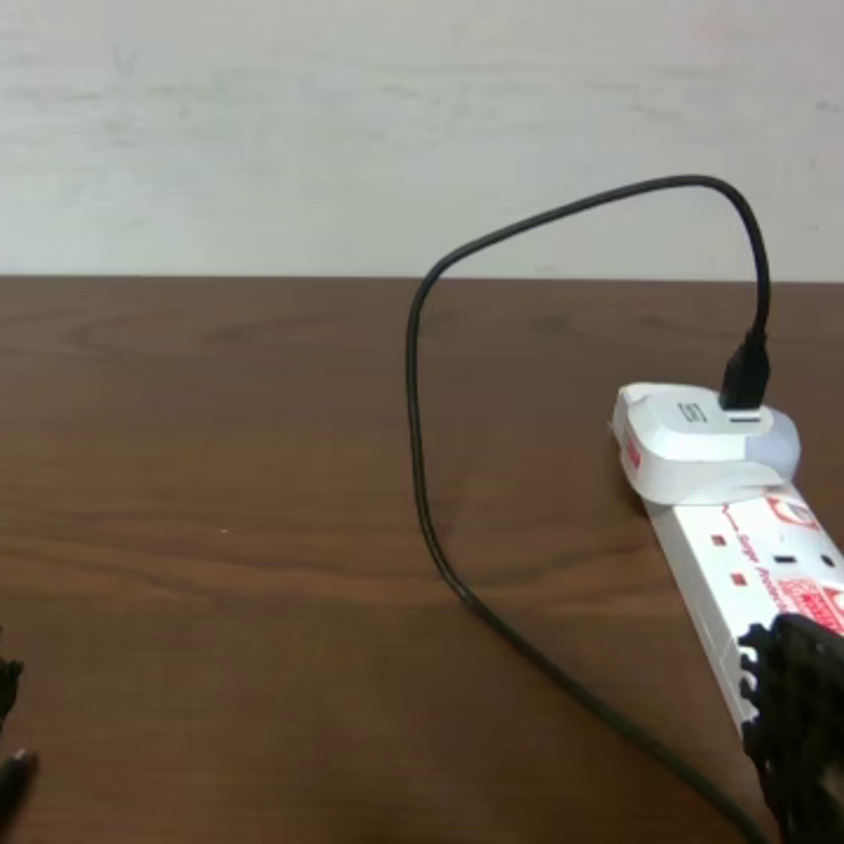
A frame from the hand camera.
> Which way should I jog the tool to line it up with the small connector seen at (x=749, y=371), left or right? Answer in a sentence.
In the photo, the small connector seen at (x=749, y=371) is found to the right of the gripper.
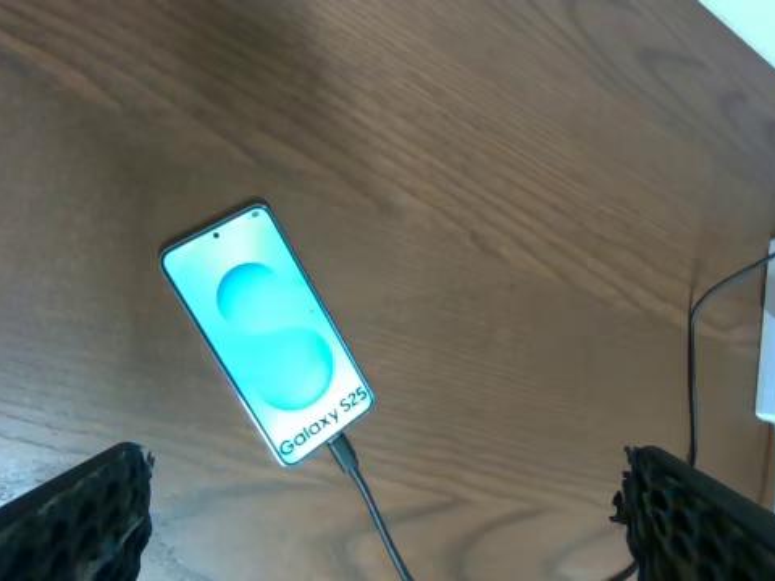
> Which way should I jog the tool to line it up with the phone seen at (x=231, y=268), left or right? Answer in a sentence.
In the photo, the phone seen at (x=231, y=268) is found to the left of the gripper.
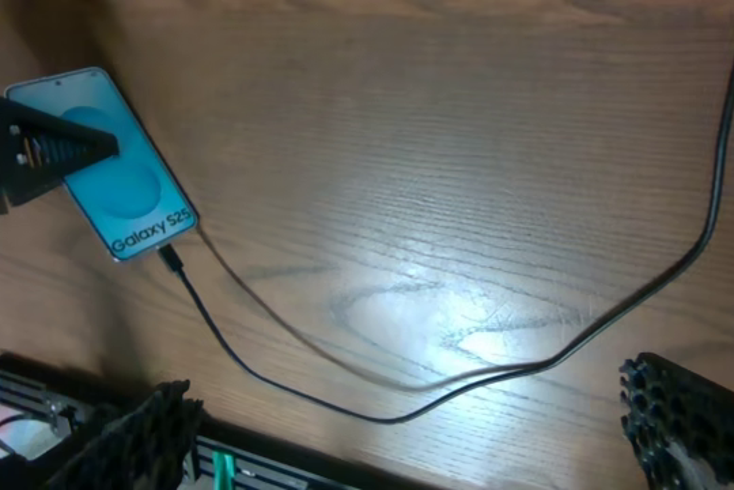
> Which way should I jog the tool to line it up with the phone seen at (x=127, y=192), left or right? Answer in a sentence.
In the photo, the phone seen at (x=127, y=192) is found to the left of the gripper.
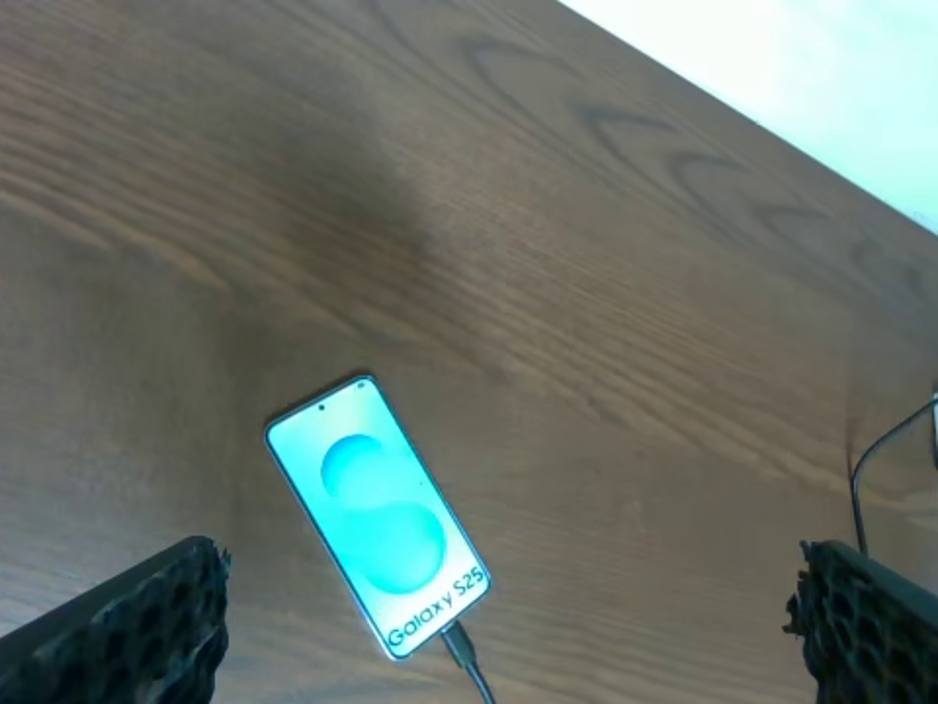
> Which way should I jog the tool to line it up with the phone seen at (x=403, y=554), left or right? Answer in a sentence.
In the photo, the phone seen at (x=403, y=554) is found to the left of the gripper.
